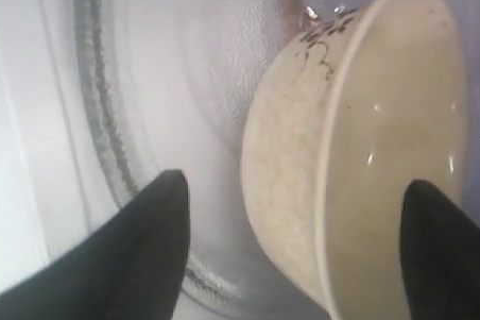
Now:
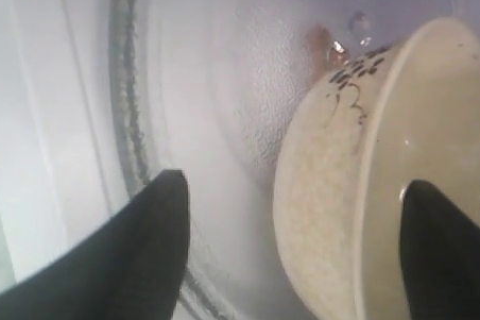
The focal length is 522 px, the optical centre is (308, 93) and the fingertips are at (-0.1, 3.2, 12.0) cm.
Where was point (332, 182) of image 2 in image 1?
[298, 135]
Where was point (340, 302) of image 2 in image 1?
[303, 253]
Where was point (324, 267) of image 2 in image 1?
[288, 219]
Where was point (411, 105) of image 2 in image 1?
[383, 70]
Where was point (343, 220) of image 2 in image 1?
[306, 172]
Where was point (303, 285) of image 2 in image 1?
[268, 237]
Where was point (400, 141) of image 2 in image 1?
[370, 107]
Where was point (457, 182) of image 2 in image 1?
[423, 146]
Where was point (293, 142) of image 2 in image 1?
[262, 100]
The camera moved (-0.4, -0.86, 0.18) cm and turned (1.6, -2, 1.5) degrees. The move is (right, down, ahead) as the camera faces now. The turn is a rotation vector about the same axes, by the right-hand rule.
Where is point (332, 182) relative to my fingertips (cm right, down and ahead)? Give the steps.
Match in image 1: (298, 135)
Lens distortion: small
Corrected for the turn = (298, 135) rotated by (-1.6, 2, -1.5) degrees = (318, 150)
Disparity in y = 150 - 182 = -32 px
Pixels from centre = 150 - 93 = 57 px
Depth = (focal length * move down - pixels from centre * move ahead) / disparity = (522 * (-0.86) - 57 * 0.18) / (-32) = (-448.92 - 10.26) / (-32) = -459.18 / (-32) = 14.3 cm
Right of the camera = (x - centre x) * depth / focal length = (332 - 308) * 14.3 / 522 = 0.7 cm
Down from the camera = (y - centre y) * depth / focal length = (182 - 93) * 14.3 / 522 = 2.4 cm
From the fingertips = (right, down, depth) - fingertips = (0.7, 2.4, 14.3) - (-0.1, 3.2, 12.0) = (0.8, -0.8, 2.3) cm
Between the fingers? no
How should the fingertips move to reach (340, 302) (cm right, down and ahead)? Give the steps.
Match in image 1: (303, 253)
Lens distortion: small
Corrected for the turn = (303, 253) rotated by (-1.6, 2, -1.5) degrees = (326, 269)
Disparity in y = 269 - 302 = -33 px
Pixels from centre = 269 - 93 = 176 px
Depth = (focal length * move down - pixels from centre * move ahead) / disparity = (522 * (-0.86) - 176 * 0.18) / (-33) = (-448.92 - 31.68) / (-33) = -480.6 / (-33) = 14.6 cm
Right of the camera = (x - centre x) * depth / focal length = (340 - 308) * 14.6 / 522 = 0.9 cm
Down from the camera = (y - centre y) * depth / focal length = (302 - 93) * 14.6 / 522 = 5.8 cm
From the fingertips = (right, down, depth) - fingertips = (0.9, 5.8, 14.6) - (-0.1, 3.2, 12.0) = (1.0, 2.6, 2.6) cm
Between the fingers? no
